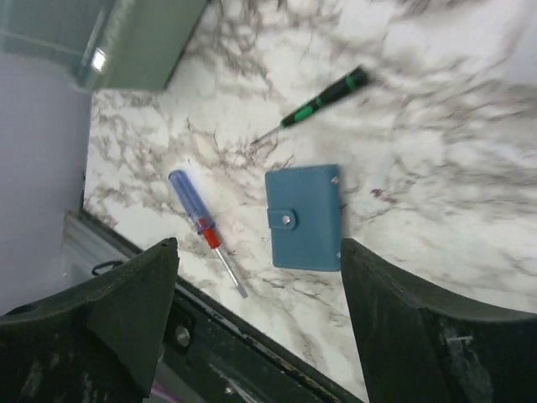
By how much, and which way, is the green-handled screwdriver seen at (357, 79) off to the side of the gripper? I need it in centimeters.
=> I'd say 8.4 centimeters right.
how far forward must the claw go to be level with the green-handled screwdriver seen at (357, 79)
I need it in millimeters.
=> Around 193 millimeters to go.
